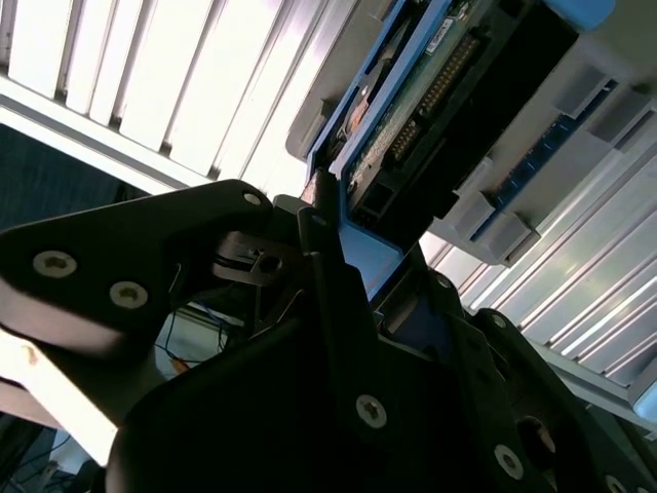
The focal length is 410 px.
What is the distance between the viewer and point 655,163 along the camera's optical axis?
0.992ft

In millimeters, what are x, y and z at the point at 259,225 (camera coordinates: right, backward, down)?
(-19, -112, -5)

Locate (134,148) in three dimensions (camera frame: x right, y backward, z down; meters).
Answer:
(-0.148, -0.311, -0.073)

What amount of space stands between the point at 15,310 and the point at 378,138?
4.45 inches

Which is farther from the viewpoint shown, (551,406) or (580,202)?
(580,202)

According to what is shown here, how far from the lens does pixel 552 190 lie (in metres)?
0.308

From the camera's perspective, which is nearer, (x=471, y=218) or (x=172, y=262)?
(x=172, y=262)

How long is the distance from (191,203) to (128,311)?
38 millimetres

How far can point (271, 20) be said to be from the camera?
26.3 centimetres

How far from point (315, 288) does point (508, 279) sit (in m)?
0.319

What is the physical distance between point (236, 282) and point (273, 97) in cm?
21.2

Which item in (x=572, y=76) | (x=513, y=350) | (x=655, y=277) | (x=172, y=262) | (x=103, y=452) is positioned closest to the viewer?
(x=103, y=452)

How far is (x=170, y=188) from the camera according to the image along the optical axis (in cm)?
32.7

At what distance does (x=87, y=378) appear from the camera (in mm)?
67

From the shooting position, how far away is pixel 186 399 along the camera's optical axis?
62 millimetres

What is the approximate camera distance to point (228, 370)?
70mm

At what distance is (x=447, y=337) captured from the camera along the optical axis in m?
0.099

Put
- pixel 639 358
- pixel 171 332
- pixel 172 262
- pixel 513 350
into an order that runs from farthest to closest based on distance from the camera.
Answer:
pixel 171 332 → pixel 639 358 → pixel 513 350 → pixel 172 262

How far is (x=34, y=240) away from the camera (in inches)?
2.84

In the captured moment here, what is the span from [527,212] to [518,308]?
107 mm

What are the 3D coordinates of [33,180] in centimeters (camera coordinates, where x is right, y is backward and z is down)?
(-89.8, -122.9, -19.2)

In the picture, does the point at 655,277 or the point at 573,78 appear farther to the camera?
the point at 655,277

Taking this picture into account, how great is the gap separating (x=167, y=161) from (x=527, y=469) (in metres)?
0.310
